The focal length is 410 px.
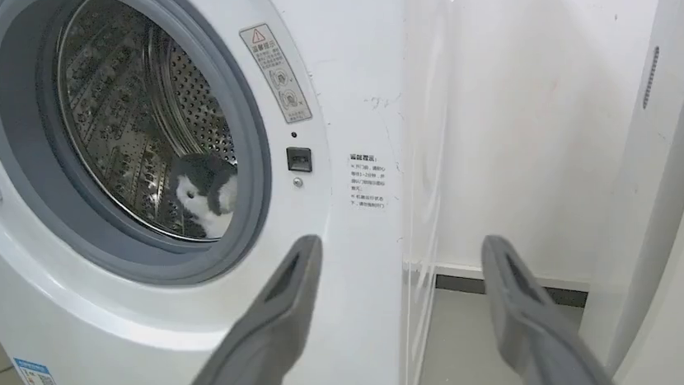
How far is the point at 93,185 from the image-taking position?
58.8cm

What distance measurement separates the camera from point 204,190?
2.036 ft

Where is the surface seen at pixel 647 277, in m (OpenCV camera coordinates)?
(0.407, 0.112, 0.486)

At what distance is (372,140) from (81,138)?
44.8 centimetres

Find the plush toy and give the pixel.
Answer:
[203,194]

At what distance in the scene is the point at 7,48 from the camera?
0.455 meters

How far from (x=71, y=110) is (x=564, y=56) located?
75.6 cm

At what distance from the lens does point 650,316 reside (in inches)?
18.58

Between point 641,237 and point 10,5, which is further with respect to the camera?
point 641,237

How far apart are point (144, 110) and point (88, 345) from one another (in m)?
0.330

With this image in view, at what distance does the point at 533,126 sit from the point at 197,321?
0.656 m

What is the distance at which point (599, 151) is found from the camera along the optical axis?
0.720 metres

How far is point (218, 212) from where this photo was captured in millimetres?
583

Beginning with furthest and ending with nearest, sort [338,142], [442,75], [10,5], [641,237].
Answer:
[442,75] → [641,237] → [10,5] → [338,142]

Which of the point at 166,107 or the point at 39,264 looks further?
the point at 166,107

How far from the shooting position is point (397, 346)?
1.319 feet

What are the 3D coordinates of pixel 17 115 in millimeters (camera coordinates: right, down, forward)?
(-363, -86, 502)

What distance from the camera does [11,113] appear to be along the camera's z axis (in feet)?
1.627
